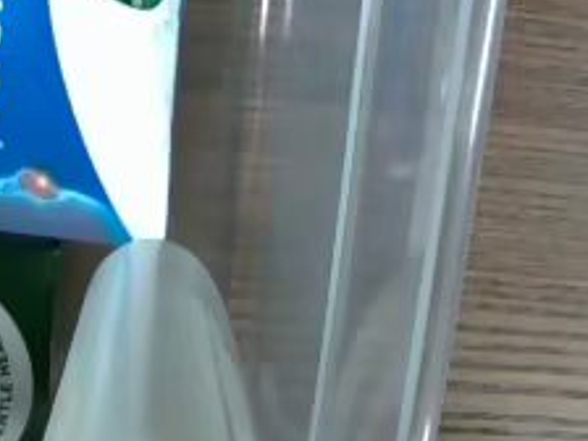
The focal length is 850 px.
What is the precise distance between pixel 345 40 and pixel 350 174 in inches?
1.22

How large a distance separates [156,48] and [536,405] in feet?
0.460

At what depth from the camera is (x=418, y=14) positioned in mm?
200

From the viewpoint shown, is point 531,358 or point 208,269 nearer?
point 208,269

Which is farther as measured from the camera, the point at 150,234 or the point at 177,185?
the point at 177,185

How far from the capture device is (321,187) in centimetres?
20.4

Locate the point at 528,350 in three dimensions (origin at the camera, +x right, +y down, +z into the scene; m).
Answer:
(0.059, 0.033, 0.225)

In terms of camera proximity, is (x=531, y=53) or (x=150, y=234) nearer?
(x=150, y=234)

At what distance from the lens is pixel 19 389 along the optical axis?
0.544ft

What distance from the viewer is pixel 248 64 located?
195 millimetres

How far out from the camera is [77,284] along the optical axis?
169mm

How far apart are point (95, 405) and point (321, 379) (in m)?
0.125

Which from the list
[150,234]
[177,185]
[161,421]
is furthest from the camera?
[177,185]

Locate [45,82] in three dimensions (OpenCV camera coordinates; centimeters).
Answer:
(-4.6, -2.5, 15.2)

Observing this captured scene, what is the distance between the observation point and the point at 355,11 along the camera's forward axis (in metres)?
0.197

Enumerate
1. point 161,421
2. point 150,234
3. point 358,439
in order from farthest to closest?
point 358,439 → point 150,234 → point 161,421

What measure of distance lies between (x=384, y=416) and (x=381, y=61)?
8.9 centimetres

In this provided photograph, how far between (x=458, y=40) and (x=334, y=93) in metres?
0.031

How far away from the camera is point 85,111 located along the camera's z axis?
15.5cm

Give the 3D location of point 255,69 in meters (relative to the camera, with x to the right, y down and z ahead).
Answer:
(-0.009, -0.034, 0.195)

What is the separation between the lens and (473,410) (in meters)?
0.226

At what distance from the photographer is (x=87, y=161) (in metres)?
0.157

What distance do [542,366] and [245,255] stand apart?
8.3cm
